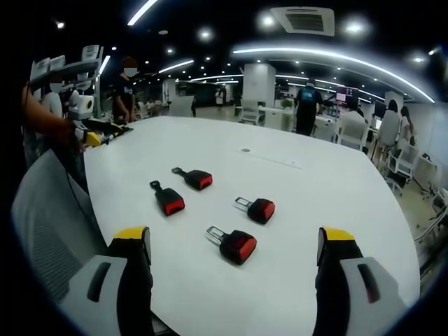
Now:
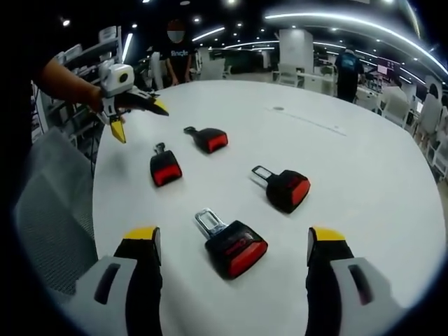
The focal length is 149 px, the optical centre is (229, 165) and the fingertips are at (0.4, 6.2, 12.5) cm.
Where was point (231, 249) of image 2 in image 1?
[238, 244]
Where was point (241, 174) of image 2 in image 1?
[227, 204]
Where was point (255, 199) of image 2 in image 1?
[240, 218]
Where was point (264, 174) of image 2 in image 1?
[243, 202]
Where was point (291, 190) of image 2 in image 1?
[264, 210]
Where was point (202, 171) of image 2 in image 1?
[198, 203]
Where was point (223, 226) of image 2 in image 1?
[227, 234]
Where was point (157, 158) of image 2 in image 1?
[164, 194]
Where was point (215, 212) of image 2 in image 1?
[219, 227]
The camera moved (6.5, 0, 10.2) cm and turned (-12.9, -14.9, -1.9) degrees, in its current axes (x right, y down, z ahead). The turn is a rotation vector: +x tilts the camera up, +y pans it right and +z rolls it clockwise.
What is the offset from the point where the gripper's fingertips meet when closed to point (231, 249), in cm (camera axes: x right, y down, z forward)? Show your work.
Same point in image 1: (238, 244)
Lens distortion: significant, but it mostly cancels in the depth
Corrected for the turn = (238, 244) rotated by (12.9, 14.9, 1.9) degrees = (274, 208)
Parallax in x = 274 - 231 = 43 px
Pixels from centre = 274 - 229 = 45 px
Depth = (focal length · move right - pixels from centre · move ahead) / parallax = (149 · 6.5 - 45 · 10.2) / 43 = (968.5 - 459) / 43 = 509.5 / 43 = 11.8 cm
Right of the camera ≈ 0.2 cm
Down from the camera ≈ 7.6 cm
From the fingertips = (right, down, depth) - fingertips = (0.2, 7.6, 11.8) - (0.4, 6.2, 12.5) = (-0.2, 1.4, -0.7) cm
Between the fingers? maybe
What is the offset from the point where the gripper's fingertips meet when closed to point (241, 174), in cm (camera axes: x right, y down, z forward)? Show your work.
Same point in image 1: (227, 204)
Lens distortion: small
Corrected for the turn = (227, 204) rotated by (12.9, 14.9, 1.9) degrees = (265, 171)
Parallax in x = 265 - 241 = 24 px
Pixels from centre = 265 - 229 = 36 px
Depth = (focal length · move right - pixels from centre · move ahead) / parallax = (149 · 6.5 - 36 · 10.2) / 24 = (968.5 - 367.2) / 24 = 601.3 / 24 = 25.1 cm
Right of the camera = (x - centre x) · depth / focal length = (241 - 229) · 25.1 / 149 = 2.0 cm
Down from the camera = (y - centre y) · depth / focal length = (174 - 165) · 25.1 / 149 = 1.5 cm
From the fingertips = (right, down, depth) - fingertips = (2.0, 1.5, 25.1) - (0.4, 6.2, 12.5) = (1.6, -4.7, 12.6) cm
Between the fingers? no
